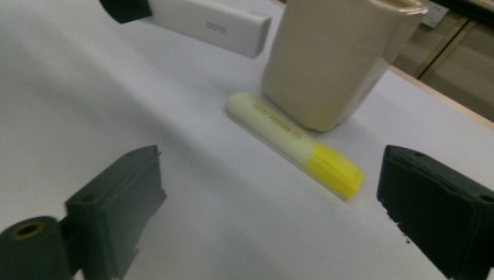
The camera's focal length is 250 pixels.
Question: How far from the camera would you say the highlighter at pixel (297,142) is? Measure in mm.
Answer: 190 millimetres or so.

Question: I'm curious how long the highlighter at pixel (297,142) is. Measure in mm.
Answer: Approximately 119 millimetres.

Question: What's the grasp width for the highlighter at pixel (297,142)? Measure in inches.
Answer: Maybe 1.0 inches.

